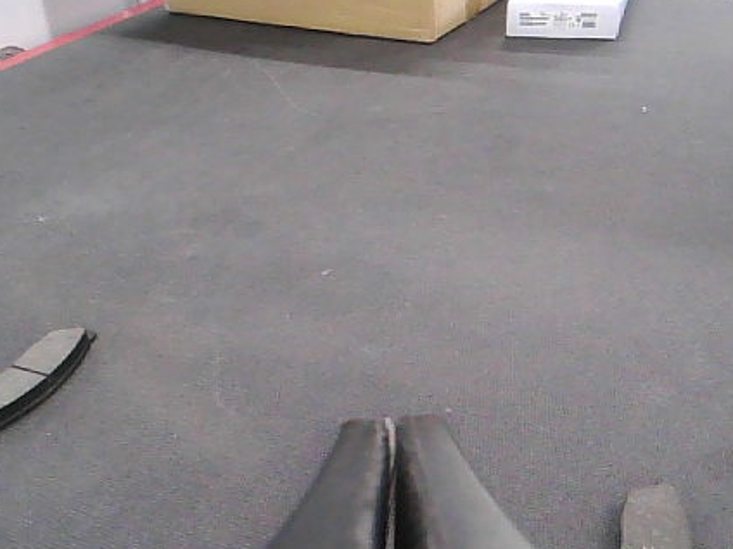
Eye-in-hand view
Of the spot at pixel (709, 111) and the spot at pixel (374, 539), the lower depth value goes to the spot at pixel (374, 539).
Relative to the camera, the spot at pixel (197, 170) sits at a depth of eight hundred seventeen millimetres.
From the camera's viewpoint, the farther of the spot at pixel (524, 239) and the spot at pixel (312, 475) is the spot at pixel (524, 239).
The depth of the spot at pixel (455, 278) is six hundred twenty-three millimetres.
